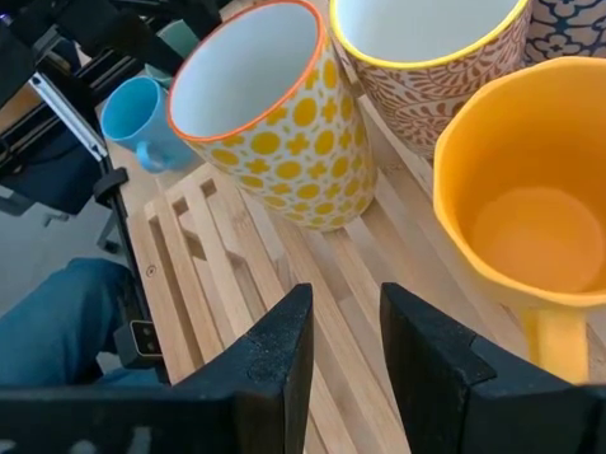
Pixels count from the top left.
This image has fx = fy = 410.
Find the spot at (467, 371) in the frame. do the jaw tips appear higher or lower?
Higher.
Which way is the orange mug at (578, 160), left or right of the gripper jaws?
Right.
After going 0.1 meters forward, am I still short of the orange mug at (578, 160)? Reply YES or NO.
NO.
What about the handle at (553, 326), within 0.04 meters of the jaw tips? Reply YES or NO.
NO.
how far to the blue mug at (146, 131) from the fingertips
Around 16.8 inches.
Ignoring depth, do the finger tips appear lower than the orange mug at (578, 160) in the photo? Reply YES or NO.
YES.
